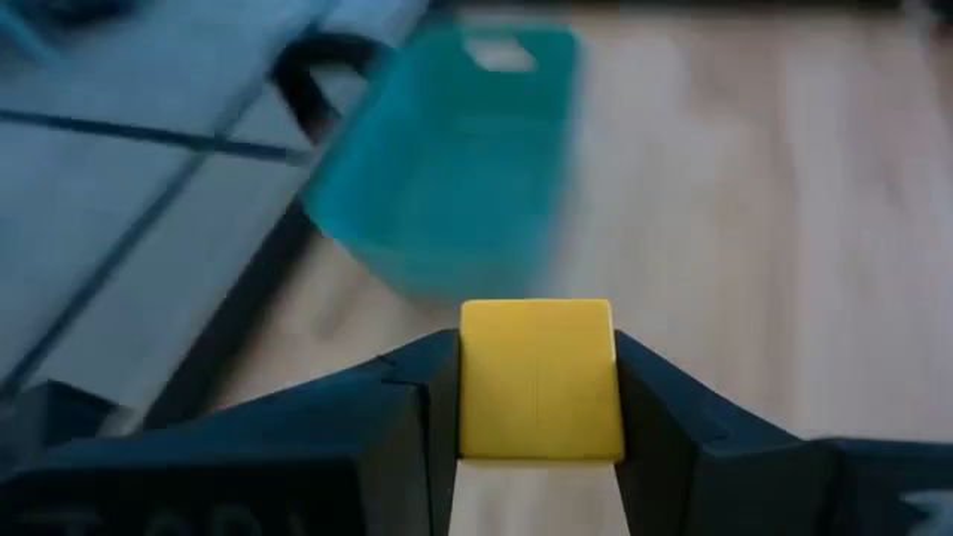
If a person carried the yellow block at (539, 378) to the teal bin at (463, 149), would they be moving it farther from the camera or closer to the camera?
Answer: farther
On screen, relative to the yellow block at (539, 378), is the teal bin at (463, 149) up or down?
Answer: up
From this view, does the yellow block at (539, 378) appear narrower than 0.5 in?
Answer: no
